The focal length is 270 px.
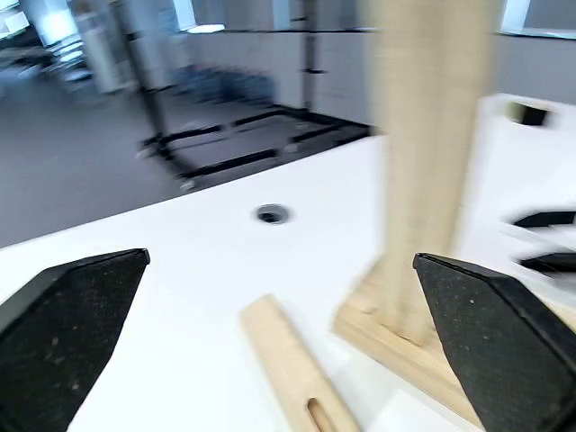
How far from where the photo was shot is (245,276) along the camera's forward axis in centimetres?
30.3

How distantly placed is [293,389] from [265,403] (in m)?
0.031

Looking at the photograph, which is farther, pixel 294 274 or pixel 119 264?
pixel 294 274

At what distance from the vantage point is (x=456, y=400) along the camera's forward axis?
18.6 cm

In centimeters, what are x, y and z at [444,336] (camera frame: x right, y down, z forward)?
(4.6, 2.9, 8.0)

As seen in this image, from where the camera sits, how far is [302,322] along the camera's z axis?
25.6cm

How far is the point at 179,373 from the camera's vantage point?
0.217m

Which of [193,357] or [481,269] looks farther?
[193,357]

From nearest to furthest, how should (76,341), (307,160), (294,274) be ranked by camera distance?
1. (76,341)
2. (294,274)
3. (307,160)

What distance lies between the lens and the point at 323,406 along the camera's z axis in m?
0.180

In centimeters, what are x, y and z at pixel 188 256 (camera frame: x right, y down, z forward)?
(-11.9, 2.4, 32.8)

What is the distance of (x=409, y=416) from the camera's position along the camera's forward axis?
0.649 ft

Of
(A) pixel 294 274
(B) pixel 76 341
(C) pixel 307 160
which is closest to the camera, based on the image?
(B) pixel 76 341

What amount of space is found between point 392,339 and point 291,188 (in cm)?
31.4

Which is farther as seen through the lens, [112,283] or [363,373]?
[363,373]

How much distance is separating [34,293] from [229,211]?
35.9 cm

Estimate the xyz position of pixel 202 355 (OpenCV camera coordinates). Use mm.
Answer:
(-72, 101, 230)

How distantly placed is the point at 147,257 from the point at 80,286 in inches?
1.20

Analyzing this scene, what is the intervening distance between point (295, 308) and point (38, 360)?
0.231 metres

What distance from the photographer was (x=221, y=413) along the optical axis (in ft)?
0.644

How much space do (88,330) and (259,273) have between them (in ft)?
0.796

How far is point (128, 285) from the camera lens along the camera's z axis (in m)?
0.085

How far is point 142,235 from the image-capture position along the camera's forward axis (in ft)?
1.176
